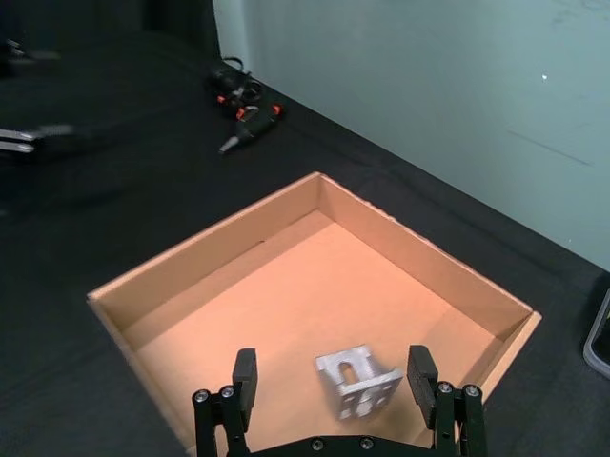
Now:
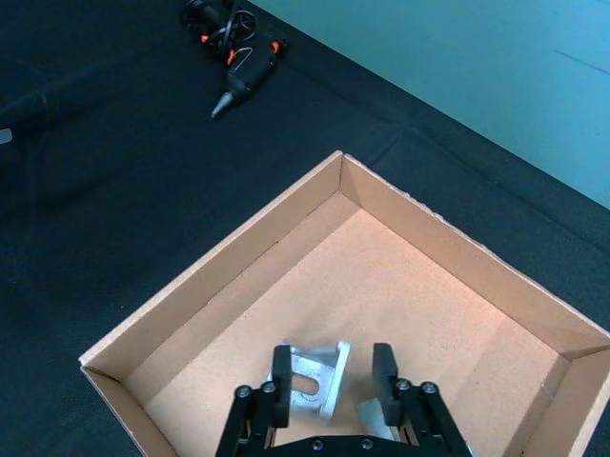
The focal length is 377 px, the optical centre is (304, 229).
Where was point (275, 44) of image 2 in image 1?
[277, 107]
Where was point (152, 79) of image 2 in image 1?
[176, 126]
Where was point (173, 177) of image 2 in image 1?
[184, 192]
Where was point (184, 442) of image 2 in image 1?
[166, 380]
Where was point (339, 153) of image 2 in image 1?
[317, 173]
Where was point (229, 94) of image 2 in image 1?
[235, 137]
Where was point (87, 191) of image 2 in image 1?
[112, 198]
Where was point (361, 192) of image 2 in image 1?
[334, 207]
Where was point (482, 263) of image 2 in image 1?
[428, 255]
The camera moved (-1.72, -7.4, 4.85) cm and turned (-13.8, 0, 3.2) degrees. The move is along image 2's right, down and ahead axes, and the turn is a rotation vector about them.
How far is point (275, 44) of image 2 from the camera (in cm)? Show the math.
Match in image 1: (277, 107)
Lens distortion: small
Without the rotation = (277, 107) rotated by (13.8, 0, -3.2) degrees = (264, -2)
Parallax in y = -2 - 44 = -46 px
Pixels from centre = -2 - 229 = -231 px
Depth = (focal length × move down - pixels from centre × move ahead) / parallax = (377 × (-7.4) - (-231) × 4.85) / (-46) = (-2789.8 - (-1120.35)) / (-46) = -1669.45 / (-46) = 36.3 cm
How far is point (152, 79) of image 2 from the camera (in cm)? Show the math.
Match in image 1: (176, 126)
Lens distortion: small
Without the rotation = (176, 126) rotated by (13.8, 0, -3.2) degrees = (154, 28)
Parallax in y = 28 - 79 = -51 px
Pixels from centre = 28 - 229 = -201 px
Depth = (focal length × move down - pixels from centre × move ahead) / parallax = (377 × (-7.4) - (-201) × 4.85) / (-51) = (-2789.8 - (-974.85)) / (-51) = -1814.95 / (-51) = 35.6 cm
